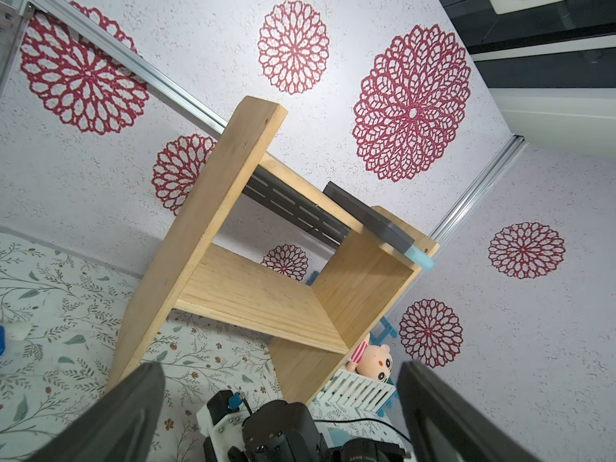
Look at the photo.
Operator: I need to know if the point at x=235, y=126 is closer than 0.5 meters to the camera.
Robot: yes
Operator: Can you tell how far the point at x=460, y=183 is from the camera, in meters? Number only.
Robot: 0.945
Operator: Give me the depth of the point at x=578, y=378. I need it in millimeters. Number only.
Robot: 658
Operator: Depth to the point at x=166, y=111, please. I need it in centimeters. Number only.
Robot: 54.9
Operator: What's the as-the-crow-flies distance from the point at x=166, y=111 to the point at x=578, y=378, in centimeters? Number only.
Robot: 110.6
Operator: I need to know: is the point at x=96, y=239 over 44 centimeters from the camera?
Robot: yes
